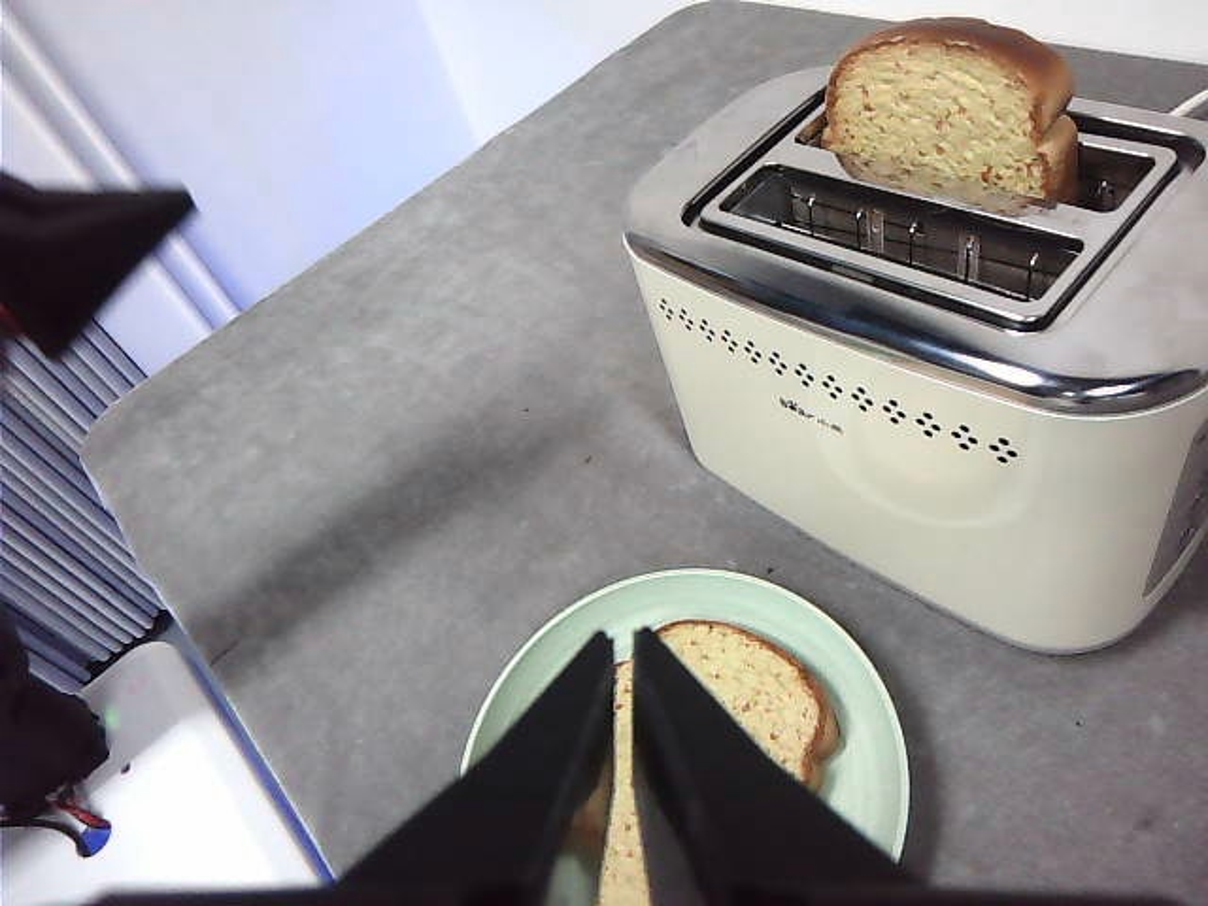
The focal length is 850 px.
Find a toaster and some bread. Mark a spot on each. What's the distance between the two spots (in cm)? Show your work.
Toaster: at (954, 385), depth: about 28.2 cm
Bread: at (950, 102), depth: about 30.6 cm
Difference in the image plane: about 10.3 cm
Depth difference = 30.6 - 28.2 = 2.4 cm
Distance = sqrt(difference in the image plane^2 + depth difference^2) = sqrt(10.3^2 + 2.4^2) = 10.6 cm
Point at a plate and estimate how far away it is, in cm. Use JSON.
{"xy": [865, 788], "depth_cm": 36.6}
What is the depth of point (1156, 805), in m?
0.336
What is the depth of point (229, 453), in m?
0.651
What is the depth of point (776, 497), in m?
0.441
